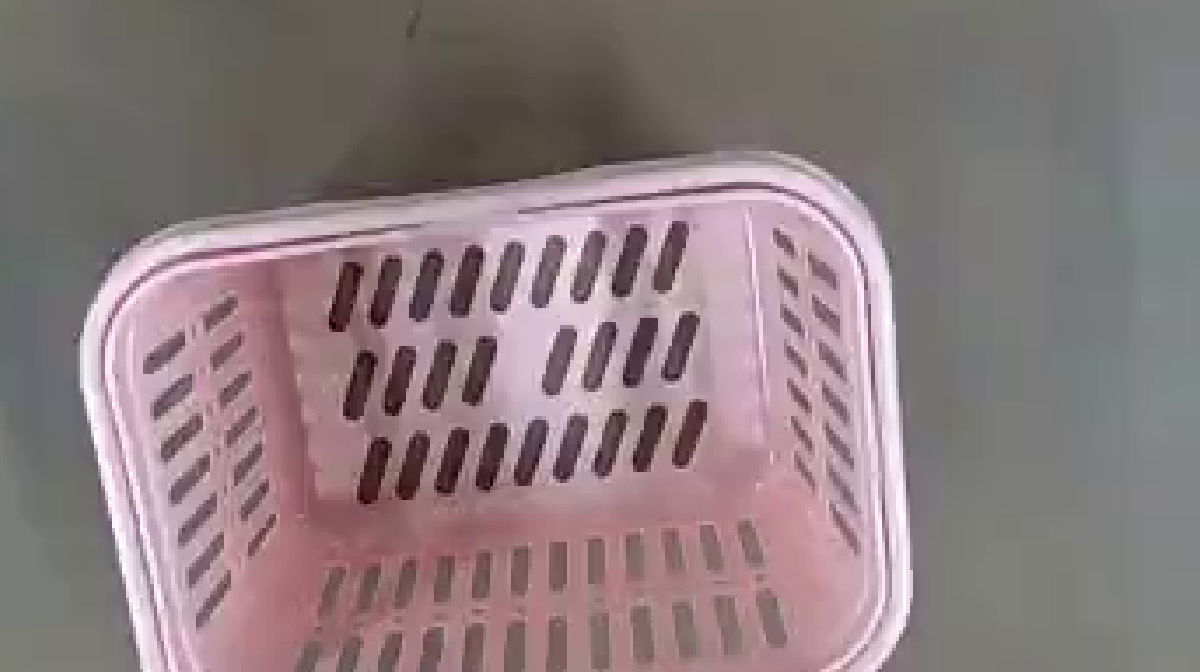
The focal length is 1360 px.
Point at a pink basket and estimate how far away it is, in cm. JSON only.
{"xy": [502, 463], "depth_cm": 62.5}
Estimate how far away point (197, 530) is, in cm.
51.6
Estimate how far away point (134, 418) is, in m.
0.48
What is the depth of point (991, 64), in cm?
57.7
